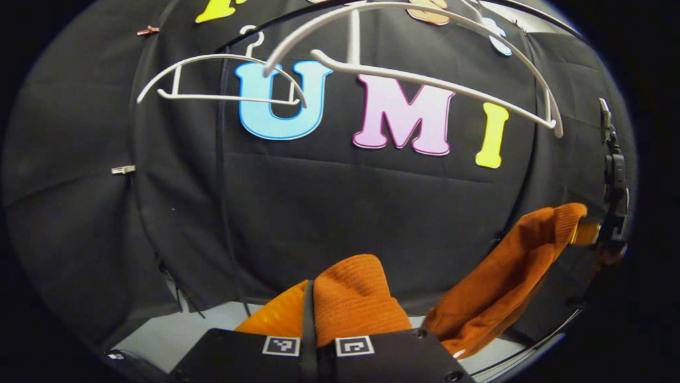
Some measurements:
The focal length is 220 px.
How far away does point (478, 198) sit from the point where this was shot? Give it in cm.
Answer:
About 74.1 centimeters
Please report the distance between the lens and the orange knitted garment seen at (352, 303). Give it in cm.
Answer:
About 10.6 centimeters
Please estimate how far point (238, 299) lies from the orange knitted garment seen at (352, 303). Give it in cm.
Answer:
About 124.2 centimeters
So how far away from us is point (238, 299) in this picture? Give it in cm.
Answer:
About 99.3 centimeters
I want to know how far point (170, 129) is from the camera. Give it in cm.
Answer:
About 61.2 centimeters
What's the straight distance from point (478, 198) over to point (399, 295)? Give it in cm.
Answer:
About 61.9 centimeters
Measure how far point (467, 168) and point (170, 129) are from each other. Give it in cm.
Answer:
About 117.1 centimeters
Would you say point (467, 168) sits under 120 centimeters away from the camera? Return a boolean.
Answer:
True
